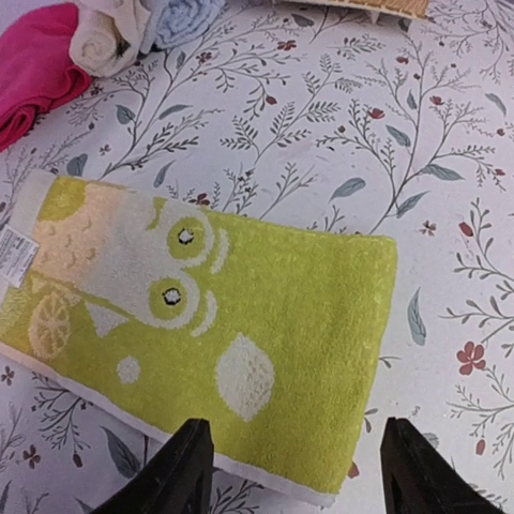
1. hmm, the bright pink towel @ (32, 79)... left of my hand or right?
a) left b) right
a)
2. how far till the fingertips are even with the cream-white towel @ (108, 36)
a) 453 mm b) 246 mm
b)
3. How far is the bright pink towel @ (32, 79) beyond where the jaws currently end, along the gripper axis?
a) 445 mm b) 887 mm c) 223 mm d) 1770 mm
c)
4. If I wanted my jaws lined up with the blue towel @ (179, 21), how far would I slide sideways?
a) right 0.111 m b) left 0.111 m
b)
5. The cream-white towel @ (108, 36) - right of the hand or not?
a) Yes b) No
b)
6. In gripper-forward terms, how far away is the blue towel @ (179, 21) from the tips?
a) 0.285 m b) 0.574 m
a)
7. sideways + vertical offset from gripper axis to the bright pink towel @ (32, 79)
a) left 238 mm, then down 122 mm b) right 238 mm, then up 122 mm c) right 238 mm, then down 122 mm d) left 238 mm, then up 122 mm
d)
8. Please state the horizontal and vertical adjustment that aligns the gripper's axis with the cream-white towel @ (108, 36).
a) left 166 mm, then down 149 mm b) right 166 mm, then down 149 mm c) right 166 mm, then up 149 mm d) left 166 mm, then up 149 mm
d)
